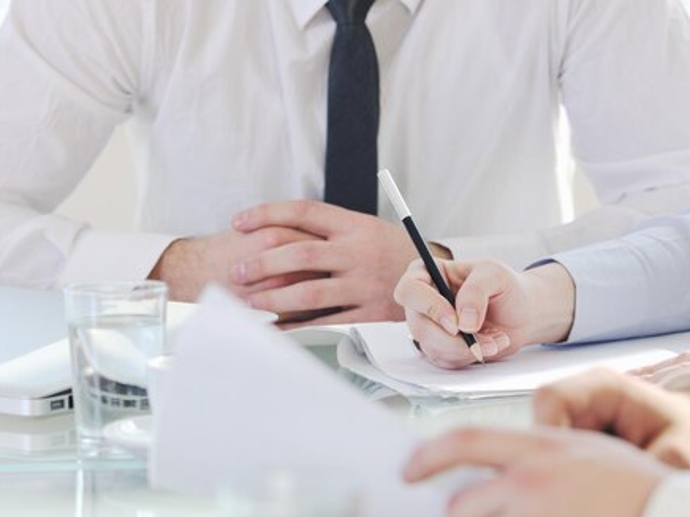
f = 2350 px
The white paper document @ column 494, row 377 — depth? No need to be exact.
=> 1.5 meters
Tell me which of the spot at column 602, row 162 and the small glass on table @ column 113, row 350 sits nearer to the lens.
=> The small glass on table @ column 113, row 350
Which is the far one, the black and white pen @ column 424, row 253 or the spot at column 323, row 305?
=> The spot at column 323, row 305
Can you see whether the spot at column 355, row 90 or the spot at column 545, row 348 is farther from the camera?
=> The spot at column 355, row 90
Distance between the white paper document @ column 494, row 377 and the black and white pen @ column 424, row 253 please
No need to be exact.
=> 0.1 meters
